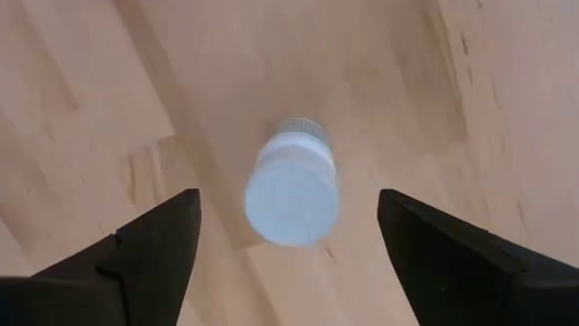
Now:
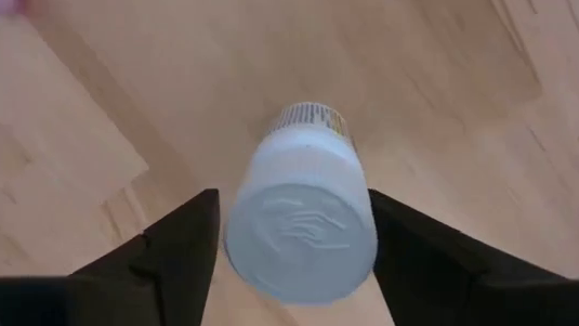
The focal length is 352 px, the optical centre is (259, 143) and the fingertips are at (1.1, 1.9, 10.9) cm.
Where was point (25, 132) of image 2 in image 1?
[80, 83]
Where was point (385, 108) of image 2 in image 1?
[361, 129]
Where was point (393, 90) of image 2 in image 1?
[369, 118]
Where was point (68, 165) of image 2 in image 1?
[109, 118]
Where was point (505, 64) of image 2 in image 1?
[448, 115]
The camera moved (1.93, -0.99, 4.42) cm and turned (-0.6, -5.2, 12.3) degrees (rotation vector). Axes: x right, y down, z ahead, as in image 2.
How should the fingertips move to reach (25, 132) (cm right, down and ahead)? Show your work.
Match in image 1: (80, 83)
Lens distortion: small
With the camera's turn undone = (80, 83) rotated by (0.6, 5.2, -12.3) degrees = (110, 116)
Disparity in x = 110 − 25 = 85 px
Pixels from centre = 110 − 259 = -149 px
Depth = (focal length × move right − pixels from centre × move ahead) ÷ disparity = (352 × 1.93 − (-149) × 4.42) ÷ 85 = (679.36 − (-658.58)) ÷ 85 = 1337.94 ÷ 85 = 15.7 cm
Right of the camera = (x − centre x) × depth ÷ focal length = (25 − 259) × 15.7 ÷ 352 = -10.4 cm
Down from the camera = (y − centre y) × depth ÷ focal length = (132 − 143) × 15.7 ÷ 352 = -0.5 cm
Offset = (right, down, depth) − fingertips = (-10.4, -0.5, 15.7) − (1.1, 1.9, 10.9) = (-11.5, -2.4, 4.8) cm
Would the fingertips close on that exact spot? no
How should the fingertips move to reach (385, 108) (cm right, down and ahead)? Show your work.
Match in image 1: (361, 129)
Lens distortion: small
With the camera's turn undone = (361, 129) rotated by (0.6, 5.2, -12.3) degrees = (391, 99)
Disparity in y = 99 − 108 = -9 px, too small to triangulate
Estimated depth ≈ 12.8 cm
Right of the camera = (x − centre x) × depth ÷ focal length = (385 − 259) × 12.8 ÷ 352 = 4.6 cm
Down from the camera = (y − centre y) × depth ÷ focal length = (108 − 143) × 12.8 ÷ 352 = -1.3 cm
Offset = (right, down, depth) − fingertips = (4.6, -1.3, 12.8) − (1.1, 1.9, 10.9) = (3.5, -3.2, 1.9) cm
Would the fingertips close on that exact spot? no
